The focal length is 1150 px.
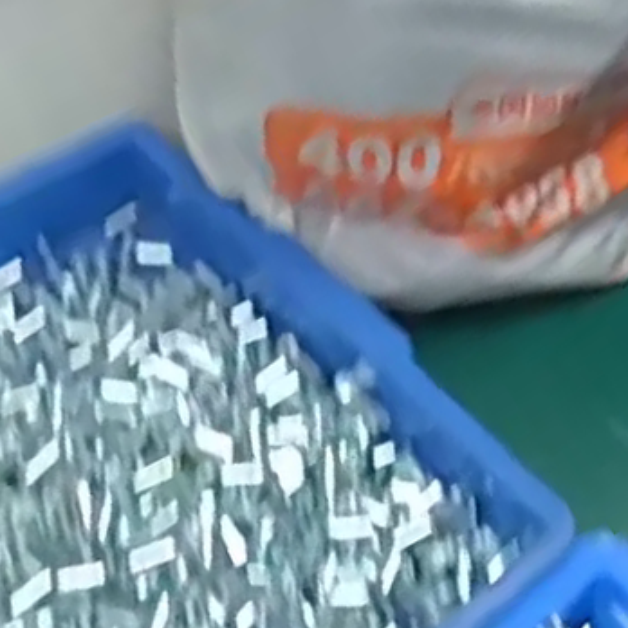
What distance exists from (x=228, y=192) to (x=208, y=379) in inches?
3.21

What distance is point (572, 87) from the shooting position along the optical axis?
436 mm

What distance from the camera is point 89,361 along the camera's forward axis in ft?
1.617

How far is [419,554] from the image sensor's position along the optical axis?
1.390 ft

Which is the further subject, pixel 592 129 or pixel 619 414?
pixel 619 414

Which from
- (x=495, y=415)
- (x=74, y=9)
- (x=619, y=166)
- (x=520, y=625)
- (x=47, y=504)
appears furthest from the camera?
(x=74, y=9)

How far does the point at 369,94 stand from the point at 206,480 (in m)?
0.157

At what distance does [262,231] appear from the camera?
49.9cm

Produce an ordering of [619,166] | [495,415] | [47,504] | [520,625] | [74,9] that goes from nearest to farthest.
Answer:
[520,625], [47,504], [619,166], [495,415], [74,9]

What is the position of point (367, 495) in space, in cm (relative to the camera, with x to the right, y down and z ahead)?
(2.1, 6.8, 43.9)

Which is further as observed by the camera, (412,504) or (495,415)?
(495,415)

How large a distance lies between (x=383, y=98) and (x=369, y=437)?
0.133 metres

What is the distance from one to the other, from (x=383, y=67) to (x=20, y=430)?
20.2cm

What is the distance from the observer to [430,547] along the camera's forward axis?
423mm

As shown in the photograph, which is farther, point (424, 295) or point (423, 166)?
point (424, 295)

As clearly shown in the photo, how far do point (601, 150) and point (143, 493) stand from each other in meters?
0.234

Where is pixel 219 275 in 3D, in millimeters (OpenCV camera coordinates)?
(-42, -18, 523)

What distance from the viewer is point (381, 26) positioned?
15.62 inches

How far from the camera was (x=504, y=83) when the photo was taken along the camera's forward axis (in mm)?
429

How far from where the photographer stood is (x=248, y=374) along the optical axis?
0.482m

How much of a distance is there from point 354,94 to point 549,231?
12.3 centimetres

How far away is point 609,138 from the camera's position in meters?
0.477

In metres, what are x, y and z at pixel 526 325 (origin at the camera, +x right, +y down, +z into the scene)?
(0.104, 0.006, 0.559)
